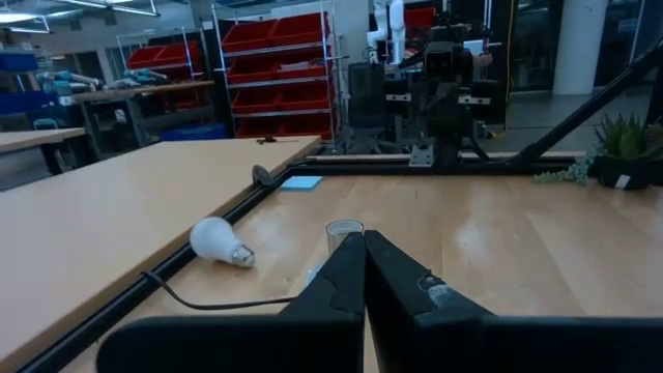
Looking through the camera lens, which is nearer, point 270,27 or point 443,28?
point 443,28

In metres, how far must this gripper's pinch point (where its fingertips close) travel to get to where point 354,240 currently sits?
0.015

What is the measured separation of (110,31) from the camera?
15.542 ft

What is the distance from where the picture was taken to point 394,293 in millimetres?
70

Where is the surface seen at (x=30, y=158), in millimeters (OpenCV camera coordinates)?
(-3249, -335, 3544)

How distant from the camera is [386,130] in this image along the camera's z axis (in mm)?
3452

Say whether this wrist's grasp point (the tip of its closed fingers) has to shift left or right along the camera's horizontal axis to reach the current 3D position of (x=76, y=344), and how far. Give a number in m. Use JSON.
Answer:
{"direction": "left", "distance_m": 0.261}

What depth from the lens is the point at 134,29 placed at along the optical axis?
15.399ft

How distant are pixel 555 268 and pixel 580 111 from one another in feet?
1.214

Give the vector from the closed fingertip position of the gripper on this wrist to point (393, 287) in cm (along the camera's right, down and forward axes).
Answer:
(0.2, 0.2, -3.8)

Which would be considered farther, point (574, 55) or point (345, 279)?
point (574, 55)

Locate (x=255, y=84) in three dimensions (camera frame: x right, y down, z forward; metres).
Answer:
(-0.801, -1.063, 3.392)

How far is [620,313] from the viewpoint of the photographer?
311 millimetres

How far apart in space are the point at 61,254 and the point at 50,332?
20.8 cm

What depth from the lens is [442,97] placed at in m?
0.541

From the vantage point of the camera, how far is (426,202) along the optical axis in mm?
582

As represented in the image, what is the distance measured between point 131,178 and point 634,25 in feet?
20.189

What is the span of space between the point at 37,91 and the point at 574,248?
4.169 metres

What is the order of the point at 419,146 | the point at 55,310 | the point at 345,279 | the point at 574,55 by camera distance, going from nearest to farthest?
the point at 345,279, the point at 55,310, the point at 419,146, the point at 574,55

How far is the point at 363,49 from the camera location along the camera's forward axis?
3392 mm

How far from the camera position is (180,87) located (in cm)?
339.6

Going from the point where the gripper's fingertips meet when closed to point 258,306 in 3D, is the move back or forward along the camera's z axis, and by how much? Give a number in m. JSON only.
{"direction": "forward", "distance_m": 0.255}

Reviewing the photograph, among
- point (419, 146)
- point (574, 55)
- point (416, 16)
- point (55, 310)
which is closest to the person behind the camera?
point (55, 310)

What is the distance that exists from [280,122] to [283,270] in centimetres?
324.3

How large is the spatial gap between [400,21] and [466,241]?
2550 millimetres

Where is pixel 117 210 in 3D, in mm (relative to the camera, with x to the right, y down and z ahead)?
(-425, 42, 652)

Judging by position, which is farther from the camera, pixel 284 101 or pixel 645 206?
pixel 284 101
